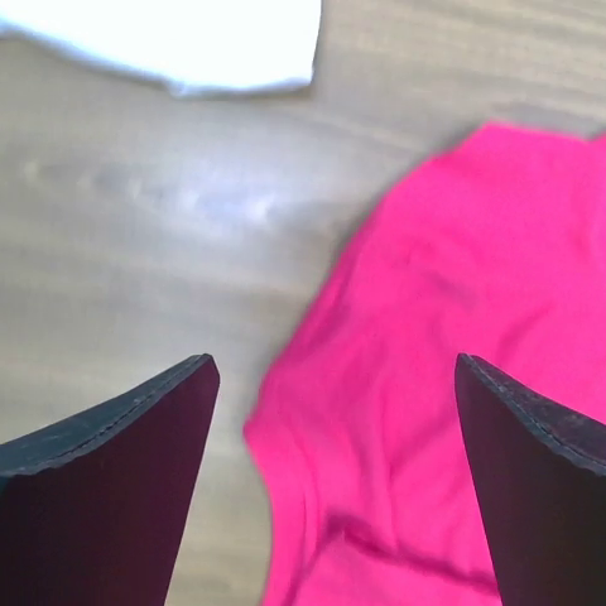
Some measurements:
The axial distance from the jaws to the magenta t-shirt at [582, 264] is 10.4 cm.
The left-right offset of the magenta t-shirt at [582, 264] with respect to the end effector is 12.9 cm to the right.
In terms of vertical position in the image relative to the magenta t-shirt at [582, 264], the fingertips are further down.
